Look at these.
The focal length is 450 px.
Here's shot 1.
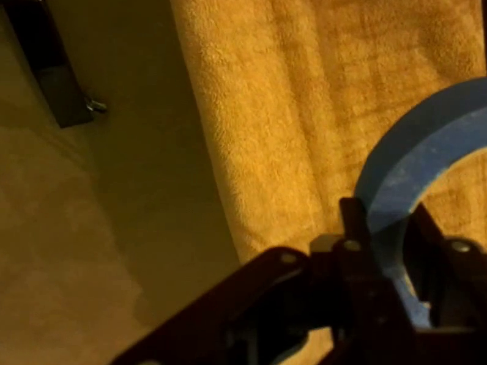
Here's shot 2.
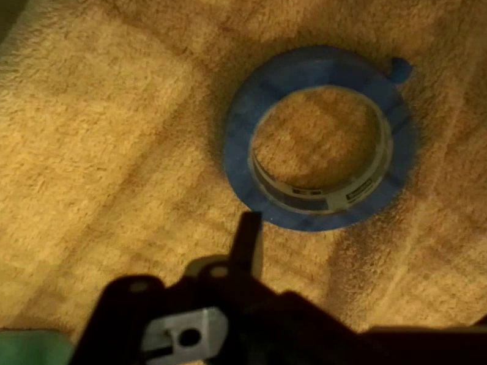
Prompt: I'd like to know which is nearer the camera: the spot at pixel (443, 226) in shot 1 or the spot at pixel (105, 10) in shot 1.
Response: The spot at pixel (443, 226) in shot 1.

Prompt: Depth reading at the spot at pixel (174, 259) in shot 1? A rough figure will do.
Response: Estimated at 1.4 m.

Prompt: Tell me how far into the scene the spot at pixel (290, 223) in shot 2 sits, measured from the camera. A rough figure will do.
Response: Approximately 0.3 m.

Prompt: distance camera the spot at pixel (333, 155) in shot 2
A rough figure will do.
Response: Roughly 0.3 m.

